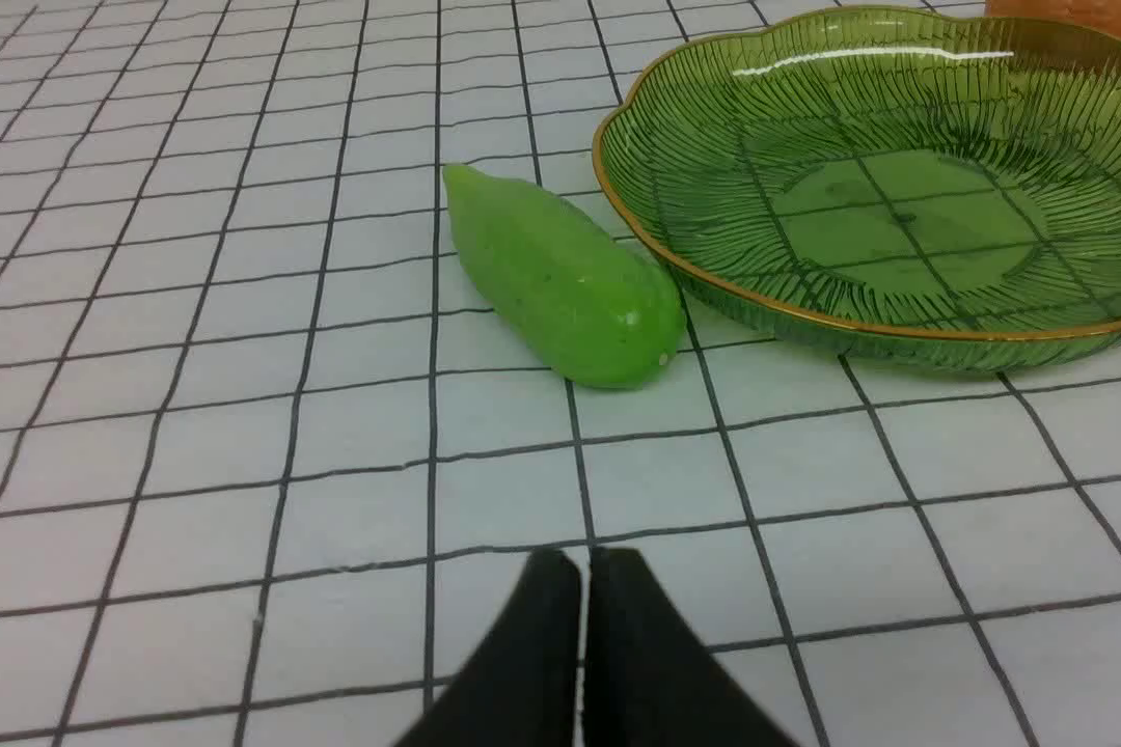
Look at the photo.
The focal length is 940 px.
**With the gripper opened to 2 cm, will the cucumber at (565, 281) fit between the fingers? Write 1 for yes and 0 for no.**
0

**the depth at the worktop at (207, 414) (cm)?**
About 32.8 cm.

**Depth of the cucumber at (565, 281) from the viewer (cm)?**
About 30.5 cm.

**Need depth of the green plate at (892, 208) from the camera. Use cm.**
About 39.6 cm.

